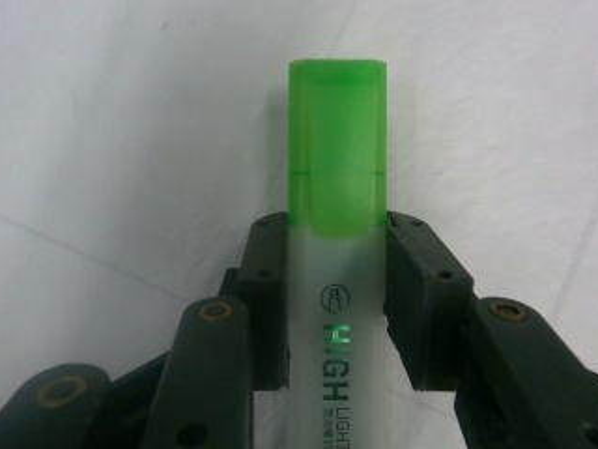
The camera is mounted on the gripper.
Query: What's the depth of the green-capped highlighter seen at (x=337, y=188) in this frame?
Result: ~8.7 cm
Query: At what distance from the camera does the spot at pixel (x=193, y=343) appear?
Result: ~6.3 cm
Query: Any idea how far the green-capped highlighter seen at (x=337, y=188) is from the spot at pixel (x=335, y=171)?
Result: ~0.4 cm
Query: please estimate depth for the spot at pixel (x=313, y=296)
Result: ~8.8 cm
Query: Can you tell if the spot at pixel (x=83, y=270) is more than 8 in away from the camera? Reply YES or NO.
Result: NO
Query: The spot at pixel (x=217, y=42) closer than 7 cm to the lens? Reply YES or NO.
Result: NO
